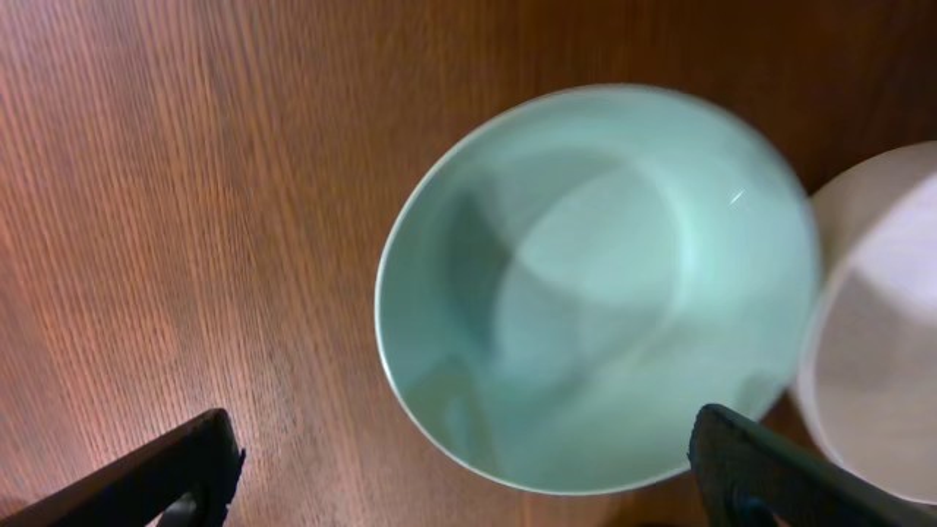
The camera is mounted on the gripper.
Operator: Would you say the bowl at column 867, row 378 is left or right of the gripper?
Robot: right
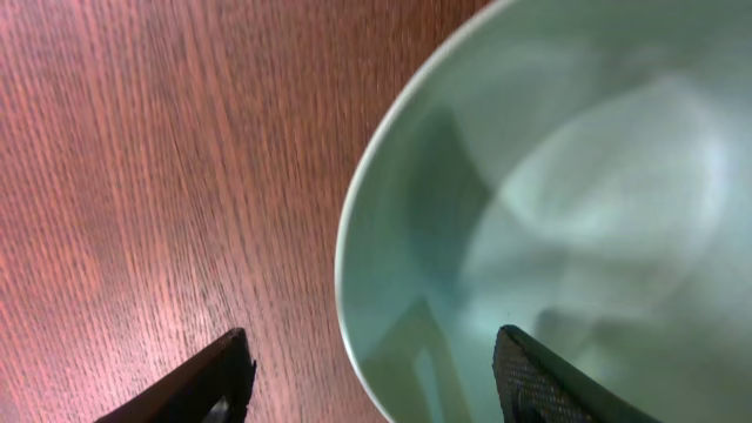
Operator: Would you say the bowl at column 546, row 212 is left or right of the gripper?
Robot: right
